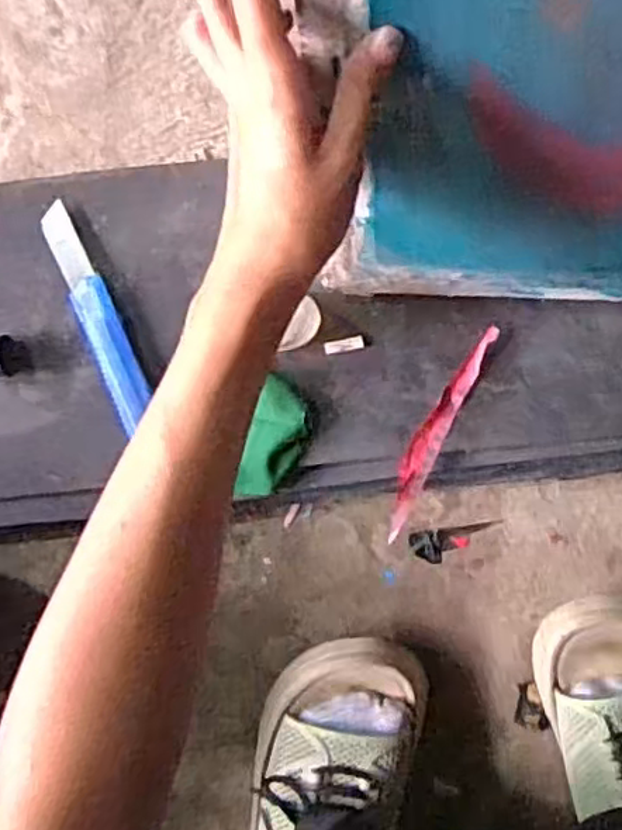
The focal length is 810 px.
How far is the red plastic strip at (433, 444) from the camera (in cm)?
48.0
